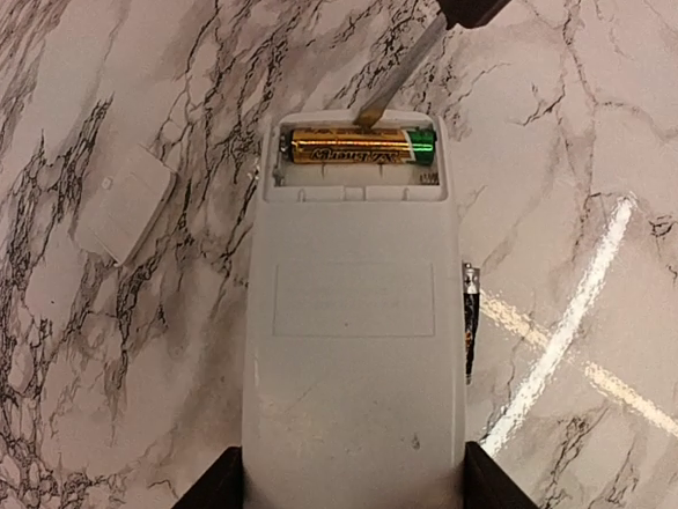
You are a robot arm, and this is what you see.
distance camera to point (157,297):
0.157 m
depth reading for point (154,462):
0.156 m
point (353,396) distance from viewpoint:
0.082 m
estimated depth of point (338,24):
0.149 m
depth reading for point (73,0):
0.180 m
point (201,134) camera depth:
0.157 m
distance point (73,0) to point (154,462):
0.283 m
